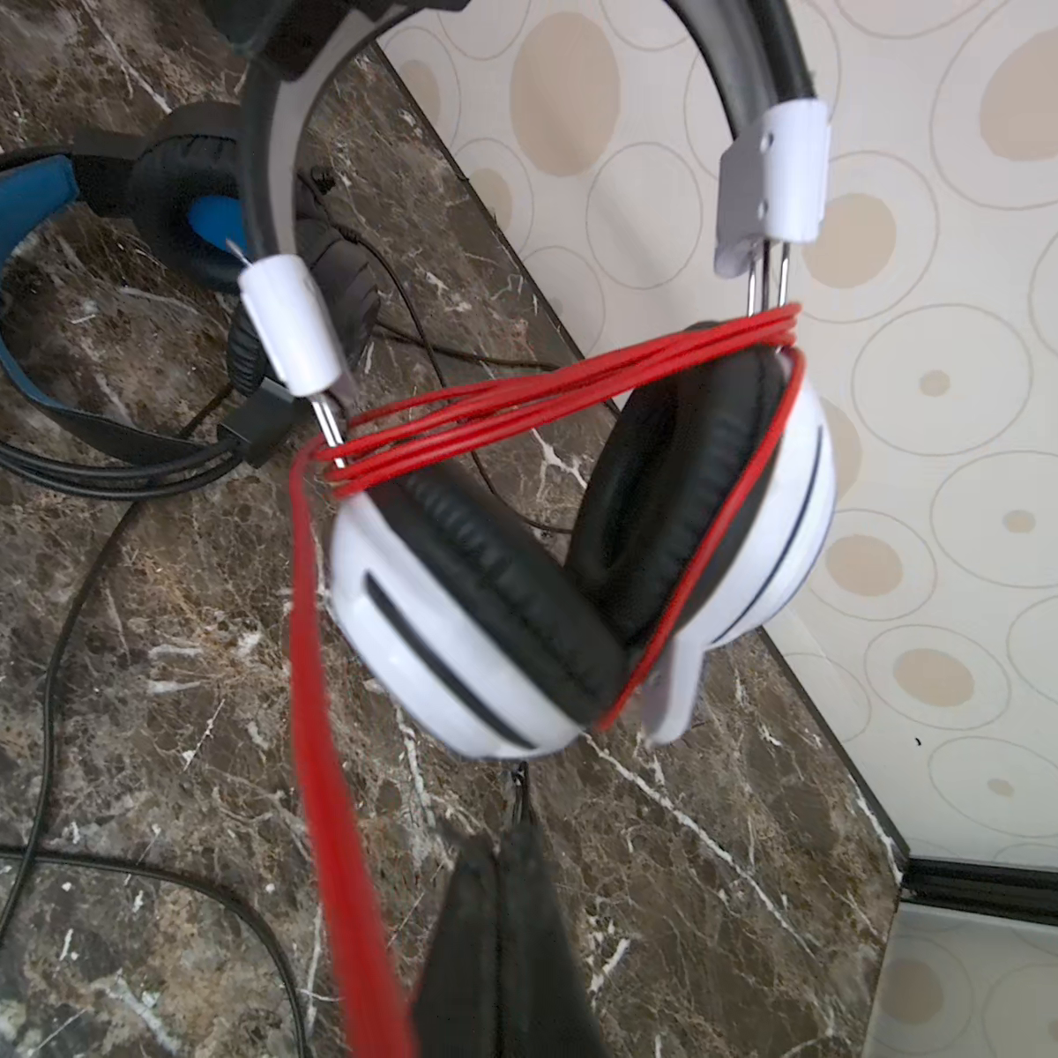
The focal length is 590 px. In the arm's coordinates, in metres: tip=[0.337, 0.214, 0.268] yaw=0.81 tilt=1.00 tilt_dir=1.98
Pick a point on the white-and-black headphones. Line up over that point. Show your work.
White-and-black headphones: at (497, 637)
Going straight down, the gripper lands at: (223, 822)
Error right in the picture ≈ 0.020 m
Error up in the picture ≈ 0.043 m
Picture right, in the arm's axes = (cos(yaw), sin(yaw)) = (cos(0.81), sin(0.81)) = (0.689, 0.724)
Picture up, in the arm's axes = (-sin(yaw), cos(yaw)) = (-0.724, 0.689)
Move = error right · picture right + error up · picture up = 0.020 · (0.689, 0.724) + 0.043 · (-0.724, 0.689) = (-0.017, 0.044) m
New position = tip + move = (0.337, 0.214) + (-0.017, 0.044) = (0.320, 0.258) m
Length of the move = √((-0.017)² + 0.044²) = 0.047 m
Lined up to begin with (within 0.02 m)? 0.047 ≥ 0.02, so no
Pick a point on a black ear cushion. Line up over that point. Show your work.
Black ear cushion: at (686, 482)
Going straight down, the gripper lands at: (223, 822)
Error right in the picture ≈ 0.060 m
Error up in the picture ≈ 0.079 m
Picture right, in the arm's axes = (cos(yaw), sin(yaw)) = (cos(0.81), sin(0.81)) = (0.689, 0.724)
Picture up, in the arm's axes = (-sin(yaw), cos(yaw)) = (-0.724, 0.689)
Move = error right · picture right + error up · picture up = 0.060 · (0.689, 0.724) + 0.079 · (-0.724, 0.689) = (-0.016, 0.098) m
New position = tip + move = (0.337, 0.214) + (-0.016, 0.098) = (0.321, 0.312) m
Length of the move = √((-0.016)² + 0.098²) = 0.099 m
Lined up to begin with (within 0.02 m)? 0.099 ≥ 0.02, so no
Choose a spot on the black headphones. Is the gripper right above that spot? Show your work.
Black headphones: at (162, 178)
Going straight down, the gripper lands at: (223, 822)
Error right in the picture ≈ -0.089 m
Error up in the picture ≈ 0.281 m
Picture right, in the arm's axes = (cos(yaw), sin(yaw)) = (cos(0.81), sin(0.81)) = (0.689, 0.724)
Picture up, in the arm's axes = (-sin(yaw), cos(yaw)) = (-0.724, 0.689)
Move = error right · picture right + error up · picture up = -0.089 · (0.689, 0.724) + 0.281 · (-0.724, 0.689) = (-0.265, 0.129) m
New position = tip + move = (0.337, 0.214) + (-0.265, 0.129) = (0.072, 0.343) m
Length of the move = √((-0.265)² + 0.129²) = 0.295 m
Lined up (within 0.02 m)? 0.295 ≥ 0.02, so no
